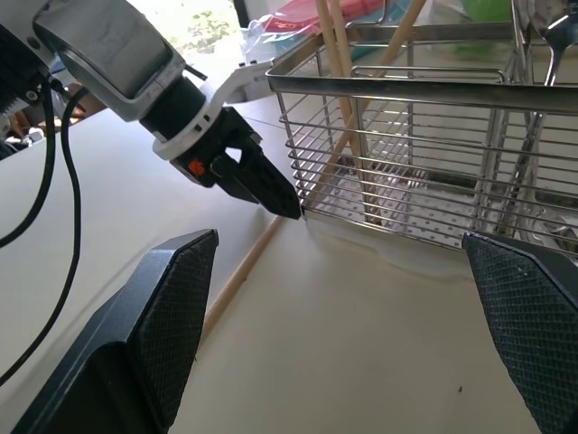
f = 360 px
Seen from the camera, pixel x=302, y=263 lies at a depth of 30 centimeters.
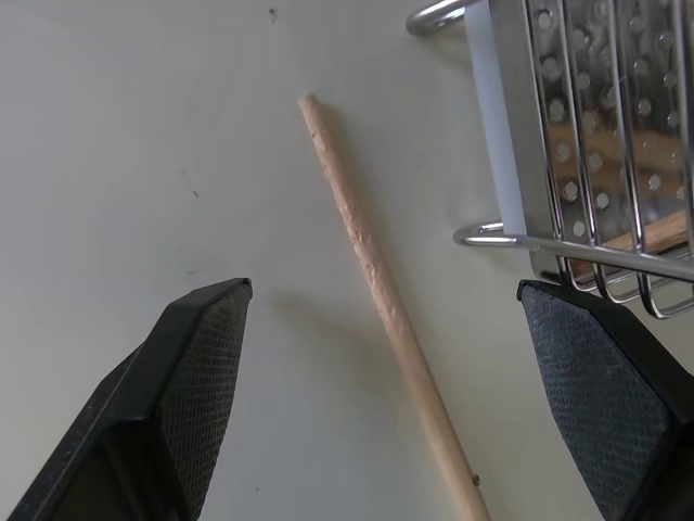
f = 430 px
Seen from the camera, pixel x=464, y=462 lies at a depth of 13 centimeters.
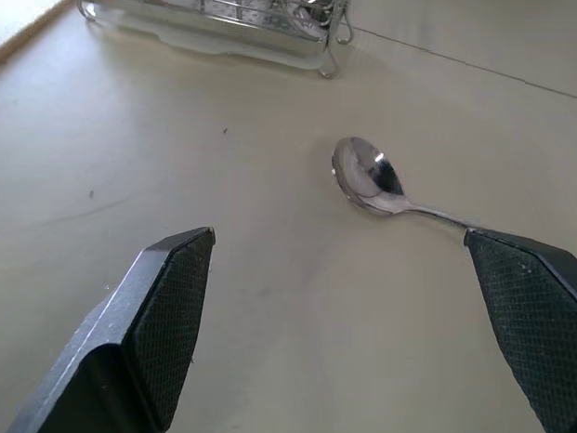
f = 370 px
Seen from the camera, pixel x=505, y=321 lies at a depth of 8 centimeters.
